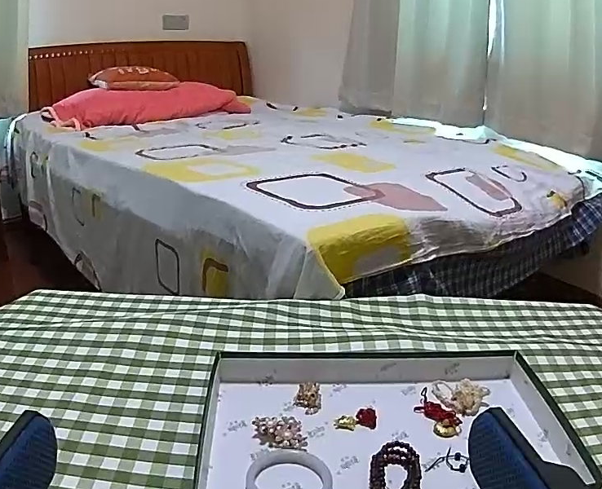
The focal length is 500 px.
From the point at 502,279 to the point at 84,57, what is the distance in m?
2.238

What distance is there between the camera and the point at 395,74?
213.3 centimetres

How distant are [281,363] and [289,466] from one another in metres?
0.128

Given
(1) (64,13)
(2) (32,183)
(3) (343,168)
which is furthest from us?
(1) (64,13)

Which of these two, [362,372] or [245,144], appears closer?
[362,372]

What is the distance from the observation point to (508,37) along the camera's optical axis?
5.696 feet

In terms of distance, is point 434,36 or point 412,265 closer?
point 412,265

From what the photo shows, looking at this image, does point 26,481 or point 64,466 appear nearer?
point 26,481

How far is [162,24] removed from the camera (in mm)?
2644

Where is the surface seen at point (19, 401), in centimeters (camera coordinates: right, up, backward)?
(-28.7, -15.9, -43.9)

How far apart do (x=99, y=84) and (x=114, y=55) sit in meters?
0.301

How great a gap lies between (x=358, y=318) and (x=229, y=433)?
0.298 meters

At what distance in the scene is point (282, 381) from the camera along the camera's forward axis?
509 mm

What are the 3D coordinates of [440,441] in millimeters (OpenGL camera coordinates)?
(133, -180, -430)

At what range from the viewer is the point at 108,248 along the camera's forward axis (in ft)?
4.213

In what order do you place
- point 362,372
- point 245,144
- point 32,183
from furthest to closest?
point 32,183
point 245,144
point 362,372

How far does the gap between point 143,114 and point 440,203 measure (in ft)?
4.979

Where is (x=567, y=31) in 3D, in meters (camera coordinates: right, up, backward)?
(0.985, 0.790, -1.543)

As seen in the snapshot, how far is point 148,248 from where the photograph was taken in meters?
1.084

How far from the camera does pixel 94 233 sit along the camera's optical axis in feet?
4.409

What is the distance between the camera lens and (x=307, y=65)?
2702 millimetres

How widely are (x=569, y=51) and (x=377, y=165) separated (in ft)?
3.193

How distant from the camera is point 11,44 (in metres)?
1.965
